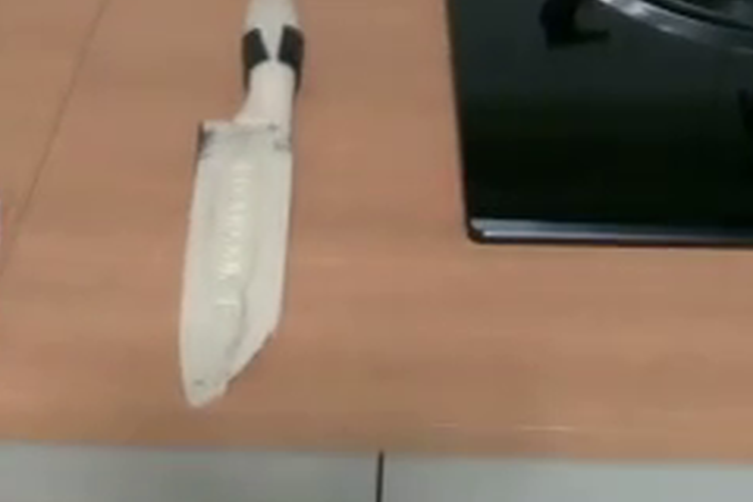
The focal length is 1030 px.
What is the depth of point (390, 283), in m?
0.409
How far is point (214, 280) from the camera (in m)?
0.397
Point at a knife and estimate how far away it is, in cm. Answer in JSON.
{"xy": [236, 249], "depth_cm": 40.4}
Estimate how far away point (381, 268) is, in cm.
41.5
